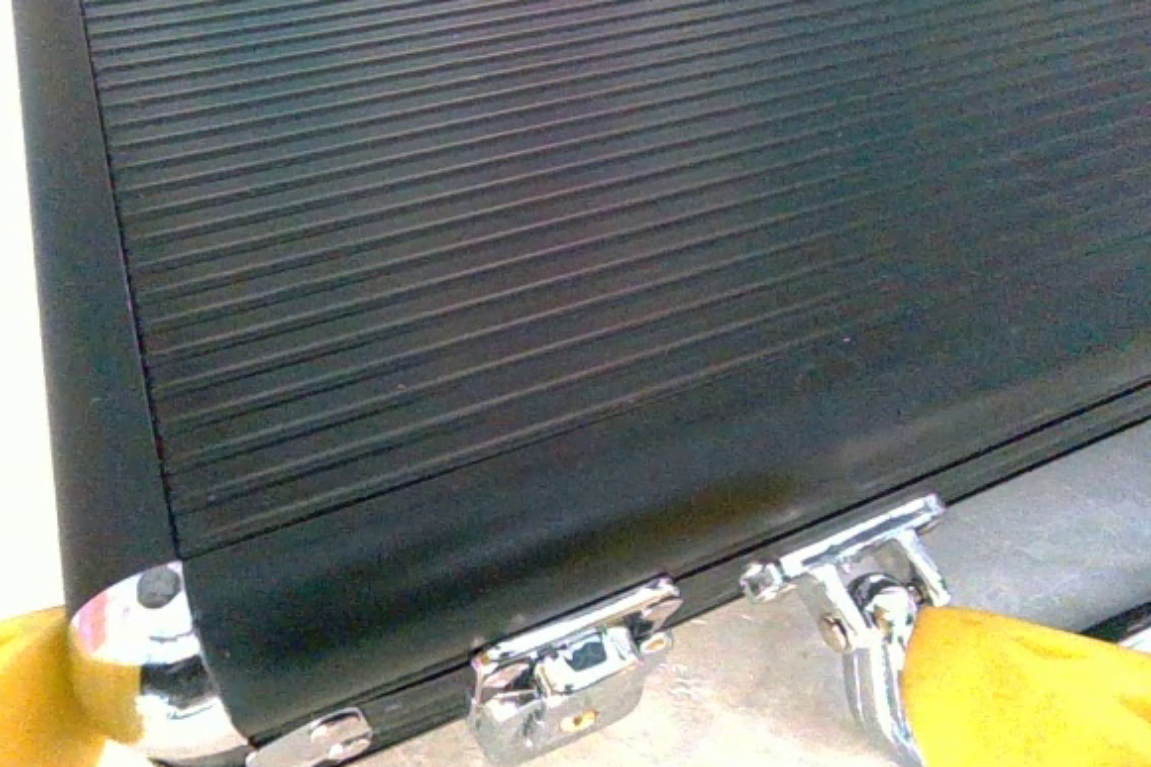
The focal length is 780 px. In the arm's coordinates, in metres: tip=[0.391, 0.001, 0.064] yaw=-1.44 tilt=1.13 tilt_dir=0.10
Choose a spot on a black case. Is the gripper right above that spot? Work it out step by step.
Black case: at (531, 248)
Where the gripper would land: (512, 653)
Gap right in the picture ≈ 0.001 m
Gap up in the picture ≈ 0.045 m
Picture right, in the arm's axes = (cos(yaw), sin(yaw)) = (cos(-1.44), sin(-1.44)) = (0.130, -0.991)
Picture up, in the arm's axes = (-sin(yaw), cos(yaw)) = (0.991, 0.130)
Move = gap right × picture right + gap up × picture up = 0.001 × (0.130, -0.991) + 0.045 × (0.991, 0.130) = (0.045, 0.005) m
New position = tip + move = (0.391, 0.001) + (0.045, 0.005) = (0.436, 0.006) m
Length of the move = √(0.045² + 0.005²) = 0.045 m
Lined up (within 0.02 m)? 0.045 ≥ 0.02, so no
